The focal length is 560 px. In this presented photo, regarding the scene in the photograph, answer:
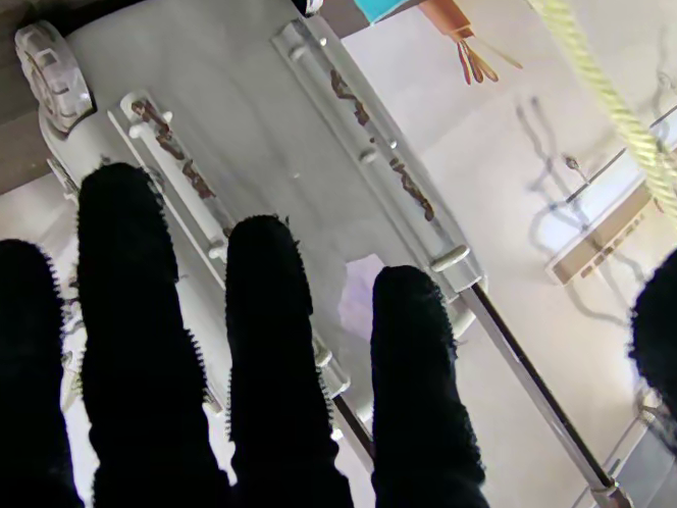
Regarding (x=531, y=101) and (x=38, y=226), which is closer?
(x=38, y=226)

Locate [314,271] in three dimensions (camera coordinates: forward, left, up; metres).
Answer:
(0.304, 0.015, -0.010)

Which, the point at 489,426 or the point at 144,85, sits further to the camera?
the point at 489,426

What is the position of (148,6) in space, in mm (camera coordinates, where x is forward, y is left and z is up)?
(302, 108, 140)

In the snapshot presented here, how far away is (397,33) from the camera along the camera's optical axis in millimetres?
704

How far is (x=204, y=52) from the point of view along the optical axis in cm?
30.8

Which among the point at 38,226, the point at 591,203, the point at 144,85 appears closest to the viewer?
the point at 144,85

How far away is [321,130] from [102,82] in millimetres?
125

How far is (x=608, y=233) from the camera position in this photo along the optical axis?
75.3 centimetres

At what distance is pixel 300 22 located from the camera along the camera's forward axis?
326mm

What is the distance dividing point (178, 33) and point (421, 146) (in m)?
0.414

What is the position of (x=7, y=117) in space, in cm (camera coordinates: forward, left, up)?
(35.1, 22.7, 9.4)

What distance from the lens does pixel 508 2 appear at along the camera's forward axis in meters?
0.785

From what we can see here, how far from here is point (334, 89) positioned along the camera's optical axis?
32.5cm

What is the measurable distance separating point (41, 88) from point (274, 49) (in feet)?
0.438

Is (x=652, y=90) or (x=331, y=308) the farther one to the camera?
(x=652, y=90)

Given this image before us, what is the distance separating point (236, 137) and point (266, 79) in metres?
0.043

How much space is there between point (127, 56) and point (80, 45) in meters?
0.026

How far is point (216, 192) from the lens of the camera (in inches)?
11.36

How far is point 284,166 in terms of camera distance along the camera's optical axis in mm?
310

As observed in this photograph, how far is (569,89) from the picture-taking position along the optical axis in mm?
793

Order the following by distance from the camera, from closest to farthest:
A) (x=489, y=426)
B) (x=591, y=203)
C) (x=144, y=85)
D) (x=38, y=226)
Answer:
(x=144, y=85) < (x=38, y=226) < (x=489, y=426) < (x=591, y=203)

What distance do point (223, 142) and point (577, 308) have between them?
0.534 m
